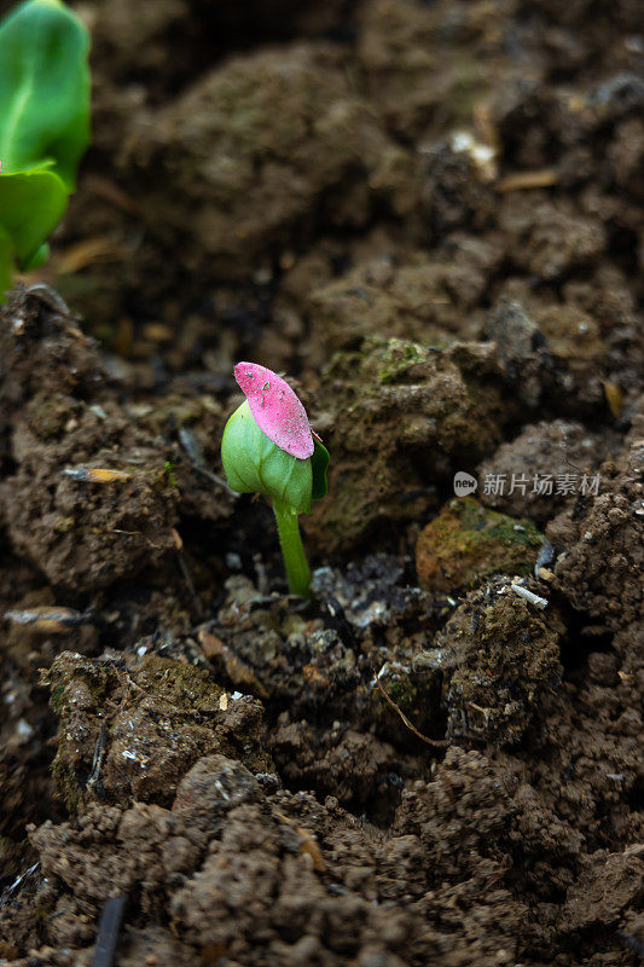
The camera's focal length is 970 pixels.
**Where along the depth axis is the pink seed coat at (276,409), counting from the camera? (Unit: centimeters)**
15.4 centimeters.

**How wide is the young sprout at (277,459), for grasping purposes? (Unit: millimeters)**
16 millimeters.

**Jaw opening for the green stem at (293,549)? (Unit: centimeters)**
0.4 centimeters.

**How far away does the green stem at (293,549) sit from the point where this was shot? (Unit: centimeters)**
17.2 centimeters.

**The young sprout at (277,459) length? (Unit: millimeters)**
38 millimeters.

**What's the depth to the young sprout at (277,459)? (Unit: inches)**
6.2 inches.

